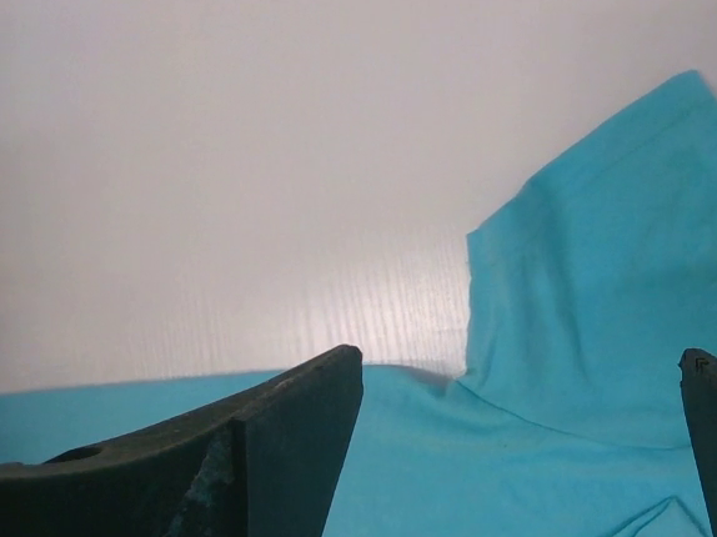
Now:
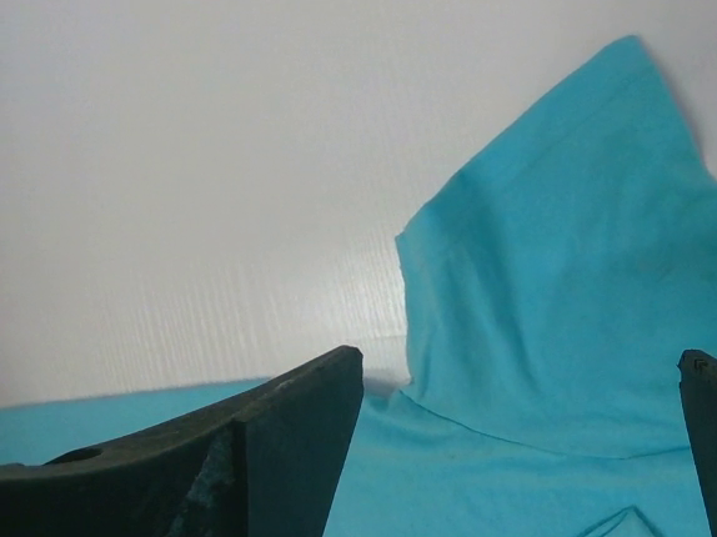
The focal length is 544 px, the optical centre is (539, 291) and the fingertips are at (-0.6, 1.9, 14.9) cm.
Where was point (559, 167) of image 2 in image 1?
[624, 178]
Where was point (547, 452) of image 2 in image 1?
[596, 442]
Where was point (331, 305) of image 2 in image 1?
[390, 298]
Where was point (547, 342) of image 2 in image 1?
[602, 338]
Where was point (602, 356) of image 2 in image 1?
[653, 352]
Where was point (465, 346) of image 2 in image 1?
[528, 338]
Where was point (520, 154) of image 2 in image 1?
[589, 165]
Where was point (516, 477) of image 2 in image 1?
[563, 467]
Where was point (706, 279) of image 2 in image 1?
out of view
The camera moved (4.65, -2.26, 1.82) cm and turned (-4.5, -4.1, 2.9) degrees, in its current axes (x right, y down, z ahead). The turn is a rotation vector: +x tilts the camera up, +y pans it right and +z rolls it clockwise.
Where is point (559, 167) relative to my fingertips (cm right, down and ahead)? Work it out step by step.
Match in image 1: (624, 178)
Lens distortion: small
Without the rotation = (624, 178) rotated by (4.5, 4.1, -2.9) degrees = (659, 125)
Shift in x = 659 − 559 = 100 px
Pixels from centre = 659 − 539 = 120 px
Depth = (focal length × move right − pixels from centre × move ahead) ÷ shift = (544 × 4.65 − 120 × 1.82) ÷ 100 = (2529.6 − 218.4) ÷ 100 = 2311.2 ÷ 100 = 23.1 cm
Right of the camera = (x − centre x) × depth ÷ focal length = (559 − 539) × 23.1 ÷ 544 = 0.8 cm
Down from the camera = (y − centre y) × depth ÷ focal length = (167 − 291) × 23.1 ÷ 544 = -5.3 cm
Offset = (right, down, depth) − fingertips = (0.8, -5.3, 23.1) − (-0.6, 1.9, 14.9) = (1.4, -7.2, 8.2) cm
Between the fingers? no
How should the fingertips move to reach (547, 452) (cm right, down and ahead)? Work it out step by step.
Match in image 1: (596, 442)
Lens distortion: small
Without the rotation = (596, 442) rotated by (4.5, 4.1, -2.9) degrees = (641, 394)
Shift in x = 641 − 547 = 94 px
Pixels from centre = 641 − 539 = 102 px
Depth = (focal length × move right − pixels from centre × move ahead) ÷ shift = (544 × 4.65 − 102 × 1.82) ÷ 94 = (2529.6 − 185.64) ÷ 94 = 2343.96 ÷ 94 = 24.9 cm
Right of the camera = (x − centre x) × depth ÷ focal length = (547 − 539) × 24.9 ÷ 544 = 0.4 cm
Down from the camera = (y − centre y) × depth ÷ focal length = (452 − 291) × 24.9 ÷ 544 = 7.4 cm
Offset = (right, down, depth) − fingertips = (0.4, 7.4, 24.9) − (-0.6, 1.9, 14.9) = (1.0, 5.5, 10.0) cm
Between the fingers? no
